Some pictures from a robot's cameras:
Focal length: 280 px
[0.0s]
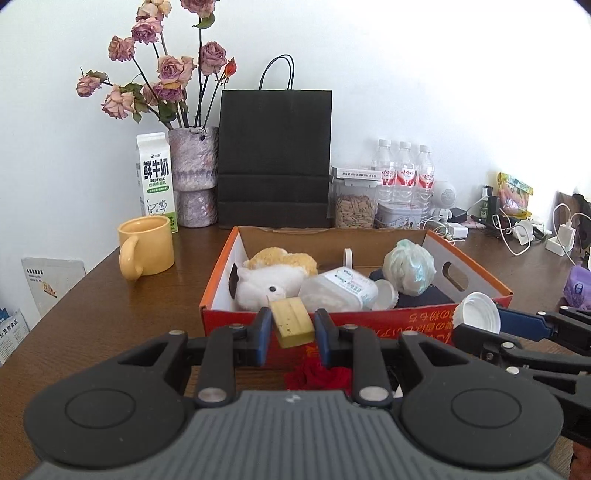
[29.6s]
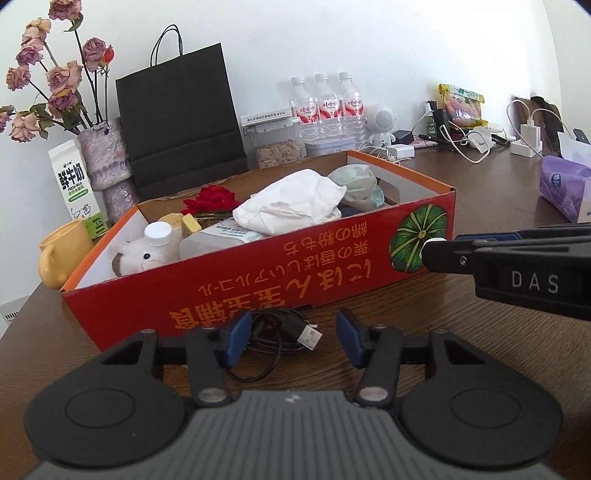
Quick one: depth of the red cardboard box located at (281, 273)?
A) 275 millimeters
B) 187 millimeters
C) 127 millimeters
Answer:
B) 187 millimeters
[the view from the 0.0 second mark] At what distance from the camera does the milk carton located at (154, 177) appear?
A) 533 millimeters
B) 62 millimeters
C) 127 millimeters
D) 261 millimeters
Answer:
A) 533 millimeters
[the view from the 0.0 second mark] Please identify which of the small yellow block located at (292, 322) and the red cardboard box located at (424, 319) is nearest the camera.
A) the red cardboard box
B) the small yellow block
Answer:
B) the small yellow block
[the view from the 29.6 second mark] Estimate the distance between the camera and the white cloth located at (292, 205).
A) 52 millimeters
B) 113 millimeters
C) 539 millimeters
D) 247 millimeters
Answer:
D) 247 millimeters
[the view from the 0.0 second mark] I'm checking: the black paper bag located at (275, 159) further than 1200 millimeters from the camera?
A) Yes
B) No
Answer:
B) No
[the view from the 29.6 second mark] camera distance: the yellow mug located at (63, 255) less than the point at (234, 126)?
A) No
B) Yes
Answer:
B) Yes
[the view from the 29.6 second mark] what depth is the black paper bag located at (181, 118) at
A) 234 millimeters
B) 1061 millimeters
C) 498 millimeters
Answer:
C) 498 millimeters
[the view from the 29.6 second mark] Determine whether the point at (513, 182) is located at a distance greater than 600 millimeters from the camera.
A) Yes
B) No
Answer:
B) No
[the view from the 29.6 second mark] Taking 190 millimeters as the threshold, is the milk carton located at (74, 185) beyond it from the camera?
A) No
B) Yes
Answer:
B) Yes
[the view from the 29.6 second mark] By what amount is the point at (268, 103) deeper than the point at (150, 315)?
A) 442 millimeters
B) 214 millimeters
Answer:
A) 442 millimeters
